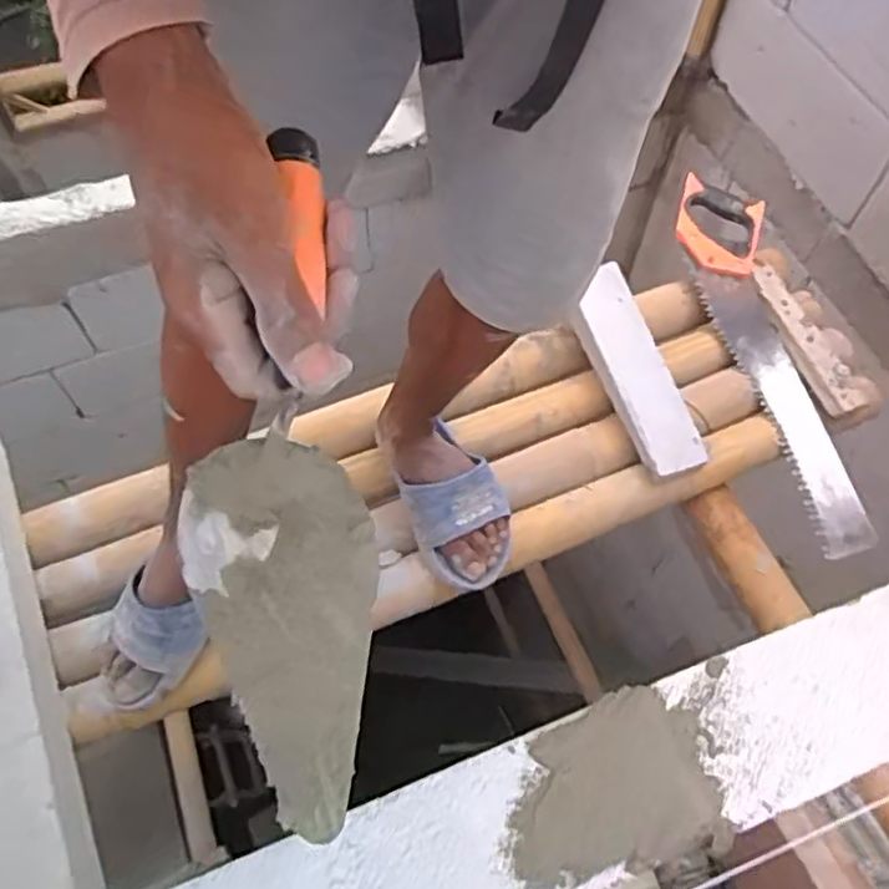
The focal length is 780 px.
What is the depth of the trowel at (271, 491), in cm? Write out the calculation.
Endpoints: (271, 131), (342, 828)
Actual span ≈ 30.4 cm
Apparent span = √((342 - 271)² + (828 - 131)²) = 701 px
Distance = focal length × actual span / apparent span = 780 × 30.4 / 701 = 33.8 cm
